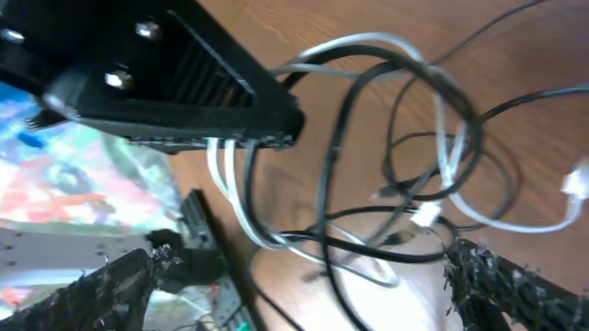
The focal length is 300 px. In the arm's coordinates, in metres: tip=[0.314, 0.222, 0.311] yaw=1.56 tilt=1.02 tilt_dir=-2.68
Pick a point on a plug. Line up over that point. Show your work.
Plug: pixel (575, 184)
Where the gripper would land: (462, 293)
Error right in the image: about 0.123 m
Error up in the image: about 0.100 m
Image right, in the arm's axes = (cos(yaw), sin(yaw)) = (cos(1.56), sin(1.56)) = (0.011, 1.000)
Image up, in the arm's axes = (-sin(yaw), cos(yaw)) = (-1.000, 0.011)
Move = error right * image right + error up * image up = 0.123 * (0.011, 1.000) + 0.100 * (-1.000, 0.011) = (-0.099, 0.124) m
Goal = tip + move = (0.314, 0.222) + (-0.099, 0.124) = (0.215, 0.346) m
Length of the move = sqrt((-0.099)^2 + 0.124^2) = 0.159 m
Already lined up (within 0.02 m)? 0.159 >= 0.02, so no
